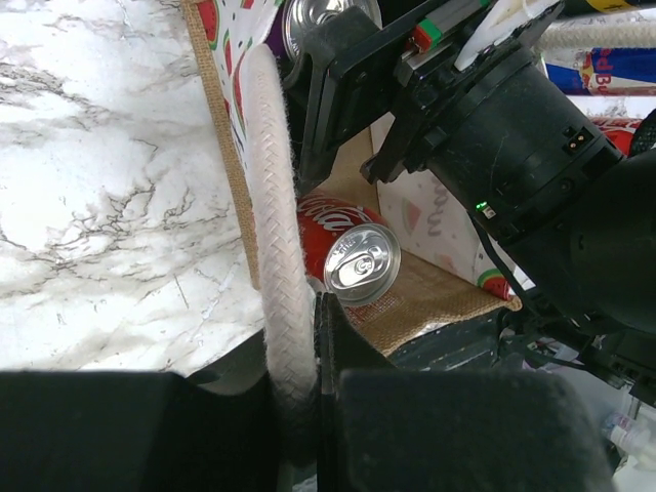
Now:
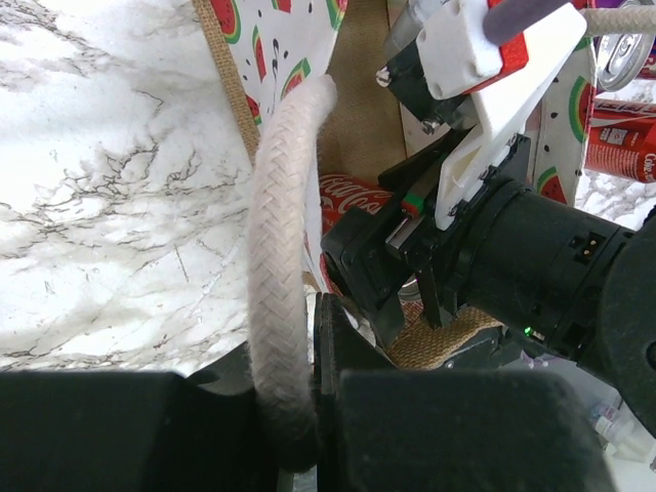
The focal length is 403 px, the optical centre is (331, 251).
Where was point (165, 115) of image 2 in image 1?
[160, 158]
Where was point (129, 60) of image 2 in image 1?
[126, 114]
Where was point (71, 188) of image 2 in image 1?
[78, 228]
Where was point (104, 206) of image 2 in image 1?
[108, 243]
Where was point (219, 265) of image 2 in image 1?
[217, 291]
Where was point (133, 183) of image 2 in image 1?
[134, 221]
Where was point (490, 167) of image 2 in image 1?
moved
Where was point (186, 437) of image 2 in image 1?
on the gripper
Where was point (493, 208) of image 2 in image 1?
moved
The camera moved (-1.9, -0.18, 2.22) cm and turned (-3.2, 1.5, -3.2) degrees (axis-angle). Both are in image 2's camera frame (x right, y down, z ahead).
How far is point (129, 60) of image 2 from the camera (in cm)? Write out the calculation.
In image 1: (126, 114)
Lens distortion: small
Without the rotation = (126, 114) rotated by (3.2, -1.5, 3.2) degrees = (117, 74)
Shift in y = 74 - 60 = 14 px
Pixels from centre = 74 - 251 = -177 px
Depth = (focal length · move down - pixels from centre · move ahead) / shift = (403 · (-0.18) - (-177) · 2.22) / 14 = (-72.54 - (-392.94)) / 14 = 320.4 / 14 = 22.9 cm
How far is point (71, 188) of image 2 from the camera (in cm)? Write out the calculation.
In image 1: (78, 228)
Lens distortion: small
Without the rotation = (78, 228) rotated by (3.2, -1.5, 3.2) degrees = (64, 190)
Shift in x = 64 - 71 = -7 px, too small to triangulate
Estimated depth ≈ 24.2 cm
